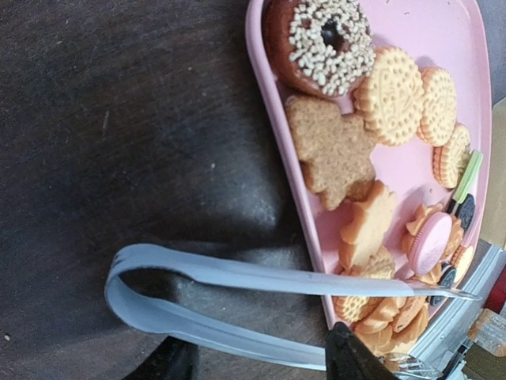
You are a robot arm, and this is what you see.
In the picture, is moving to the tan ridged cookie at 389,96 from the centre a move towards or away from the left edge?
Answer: away from
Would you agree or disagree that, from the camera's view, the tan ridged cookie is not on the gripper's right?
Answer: disagree
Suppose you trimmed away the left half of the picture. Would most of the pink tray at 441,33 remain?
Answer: yes
